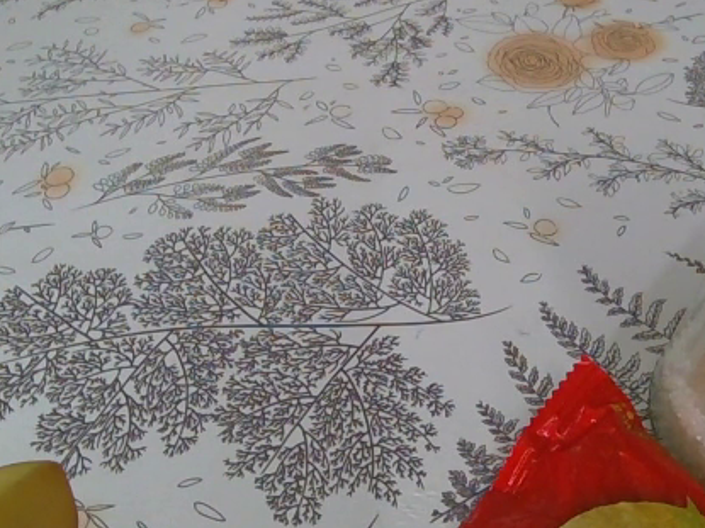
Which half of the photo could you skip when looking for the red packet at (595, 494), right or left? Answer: left
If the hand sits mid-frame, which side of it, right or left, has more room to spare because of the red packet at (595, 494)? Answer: left
